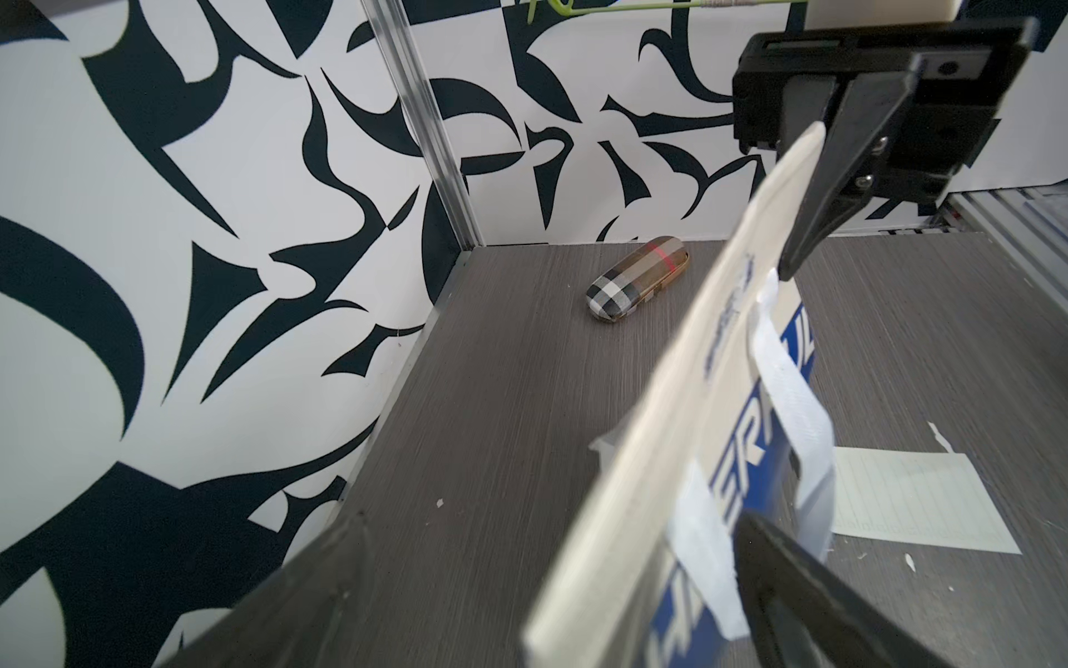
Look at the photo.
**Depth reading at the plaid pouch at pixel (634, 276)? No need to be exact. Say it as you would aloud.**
Forty-eight centimetres

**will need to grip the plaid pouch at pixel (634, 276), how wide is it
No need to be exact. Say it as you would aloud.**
Six centimetres

